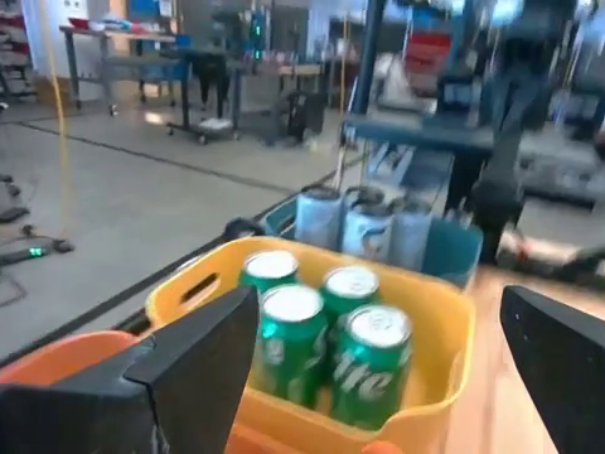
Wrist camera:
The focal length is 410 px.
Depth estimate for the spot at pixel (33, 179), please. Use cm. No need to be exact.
324 cm
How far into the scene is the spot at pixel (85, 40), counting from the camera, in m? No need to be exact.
5.12 m
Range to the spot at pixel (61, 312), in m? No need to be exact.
1.87 m
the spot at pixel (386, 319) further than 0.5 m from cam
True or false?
false
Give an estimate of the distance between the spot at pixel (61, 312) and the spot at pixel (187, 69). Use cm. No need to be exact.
350 cm
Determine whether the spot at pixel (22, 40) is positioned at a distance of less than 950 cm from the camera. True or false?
true
